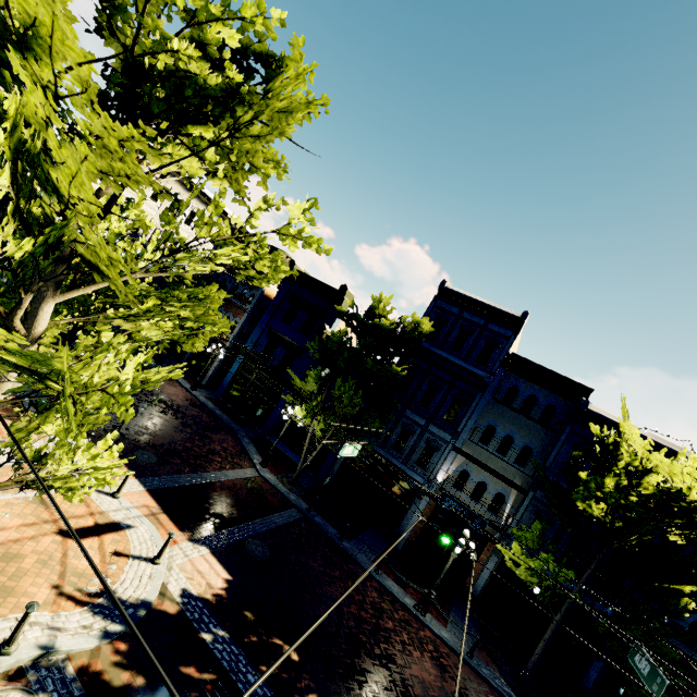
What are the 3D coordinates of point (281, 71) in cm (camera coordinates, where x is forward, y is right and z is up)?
(404, -78, 322)

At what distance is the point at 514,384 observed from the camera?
19.0 m

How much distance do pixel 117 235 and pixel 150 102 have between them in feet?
10.8

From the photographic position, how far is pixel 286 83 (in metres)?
3.80

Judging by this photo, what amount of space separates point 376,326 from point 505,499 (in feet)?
36.2

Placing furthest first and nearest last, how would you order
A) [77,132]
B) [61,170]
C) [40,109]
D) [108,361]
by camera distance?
1. [108,361]
2. [77,132]
3. [61,170]
4. [40,109]

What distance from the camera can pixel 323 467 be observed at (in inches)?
833

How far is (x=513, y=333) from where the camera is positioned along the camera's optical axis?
63.8ft

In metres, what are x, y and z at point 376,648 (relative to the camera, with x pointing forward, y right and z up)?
(10.95, 0.87, -9.43)

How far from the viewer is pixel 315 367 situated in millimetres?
23500

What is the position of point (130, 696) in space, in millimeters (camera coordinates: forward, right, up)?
(6348, -3977, -6338)

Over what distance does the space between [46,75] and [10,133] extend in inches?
43.0

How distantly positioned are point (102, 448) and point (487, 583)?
1796cm

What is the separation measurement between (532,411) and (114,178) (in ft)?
65.3

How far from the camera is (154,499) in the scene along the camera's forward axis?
11.6 m

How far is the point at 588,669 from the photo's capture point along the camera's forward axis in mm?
14688

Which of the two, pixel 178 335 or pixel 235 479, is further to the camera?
pixel 235 479

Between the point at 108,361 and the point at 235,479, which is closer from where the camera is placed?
the point at 108,361

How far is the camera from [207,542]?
11.1 m

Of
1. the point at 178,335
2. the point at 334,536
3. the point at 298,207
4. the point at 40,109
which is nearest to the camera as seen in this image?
the point at 40,109

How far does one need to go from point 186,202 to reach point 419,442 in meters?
18.0

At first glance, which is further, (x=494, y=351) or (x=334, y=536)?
(x=494, y=351)

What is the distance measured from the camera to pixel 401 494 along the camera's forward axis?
64.0 ft
